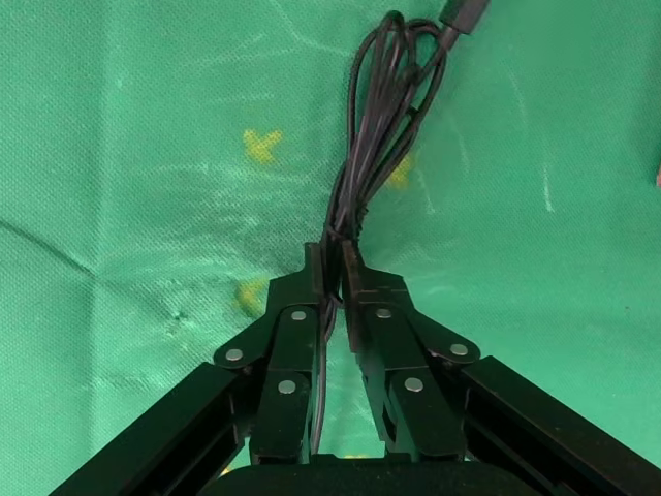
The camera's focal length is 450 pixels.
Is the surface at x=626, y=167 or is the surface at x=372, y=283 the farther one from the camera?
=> The surface at x=626, y=167
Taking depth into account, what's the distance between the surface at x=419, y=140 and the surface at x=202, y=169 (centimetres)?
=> 9.1 centimetres
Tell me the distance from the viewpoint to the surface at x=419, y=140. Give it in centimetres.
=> 19.3 centimetres
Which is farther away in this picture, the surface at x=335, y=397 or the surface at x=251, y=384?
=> The surface at x=335, y=397
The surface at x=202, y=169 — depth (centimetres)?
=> 17.9 centimetres
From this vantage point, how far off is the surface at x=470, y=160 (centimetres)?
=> 20.0 centimetres
